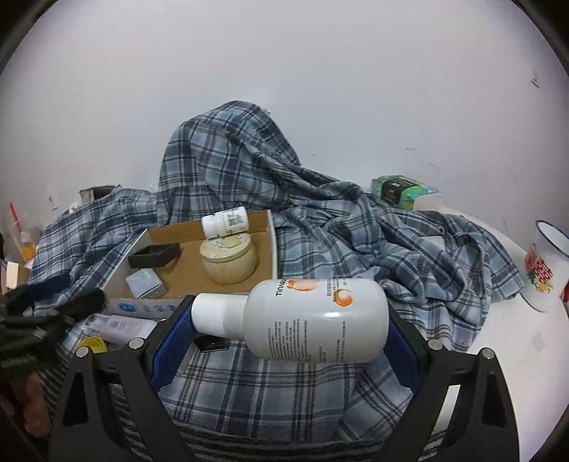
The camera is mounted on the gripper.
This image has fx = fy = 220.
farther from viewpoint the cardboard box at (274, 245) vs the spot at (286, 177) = spot at (286, 177)
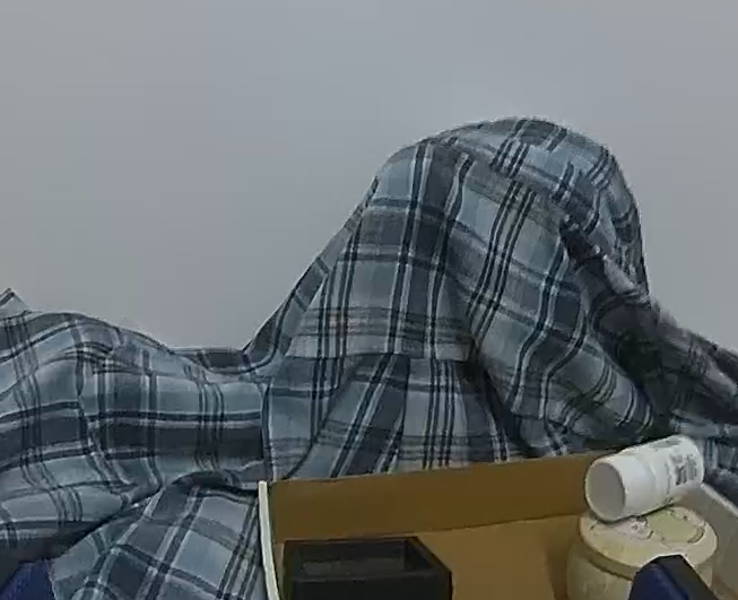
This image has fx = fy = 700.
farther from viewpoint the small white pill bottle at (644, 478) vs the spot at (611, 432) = spot at (611, 432)
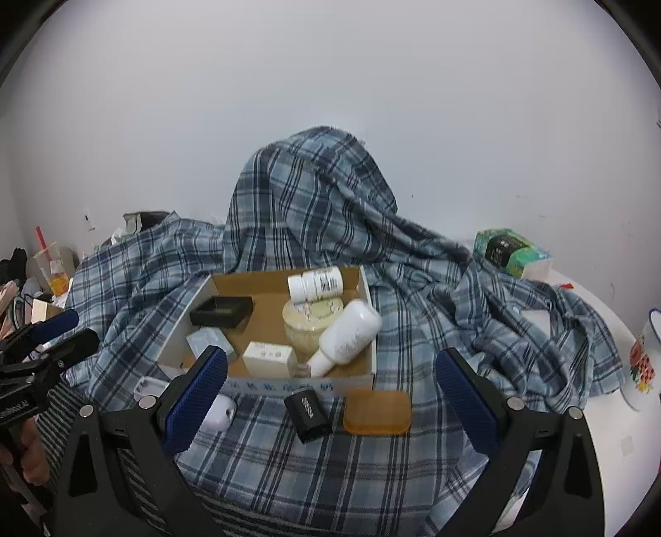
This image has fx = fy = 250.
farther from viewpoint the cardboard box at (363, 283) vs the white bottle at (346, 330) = cardboard box
